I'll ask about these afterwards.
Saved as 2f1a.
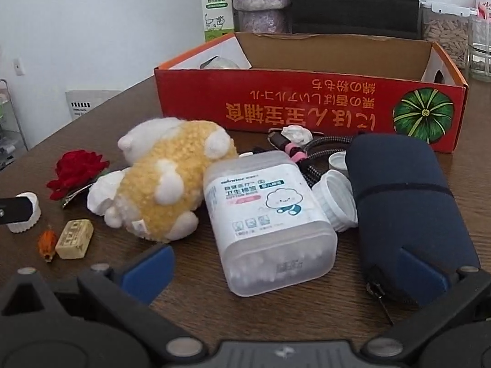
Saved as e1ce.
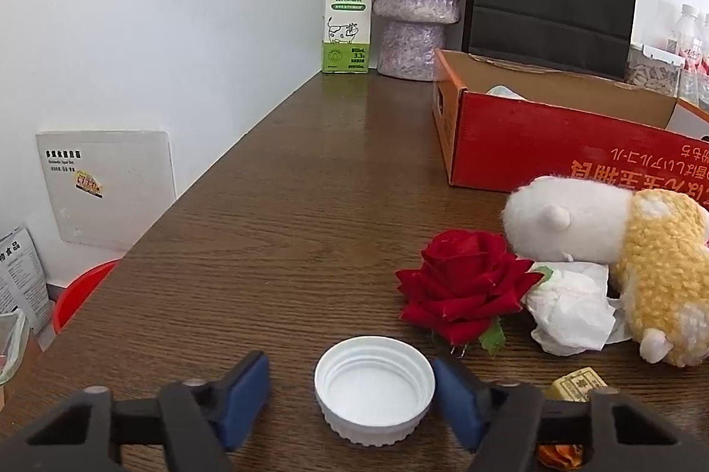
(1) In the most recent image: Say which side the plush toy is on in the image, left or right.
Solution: right
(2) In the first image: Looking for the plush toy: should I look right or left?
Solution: left
